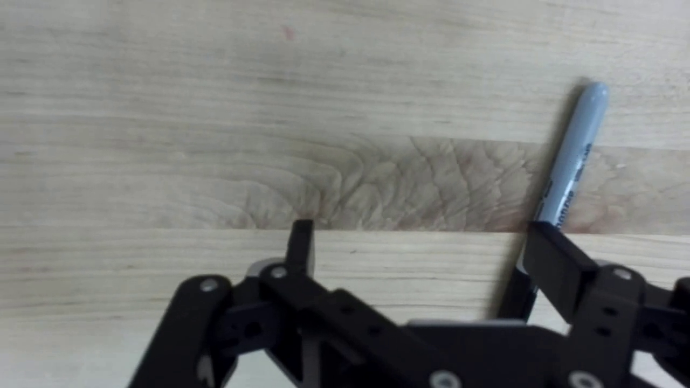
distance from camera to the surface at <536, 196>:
18 centimetres
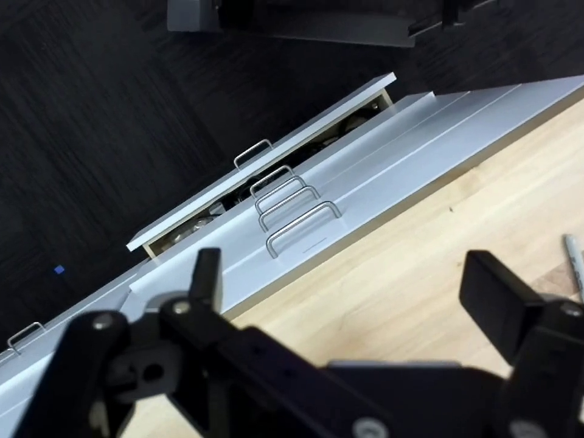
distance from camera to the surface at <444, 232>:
50 centimetres
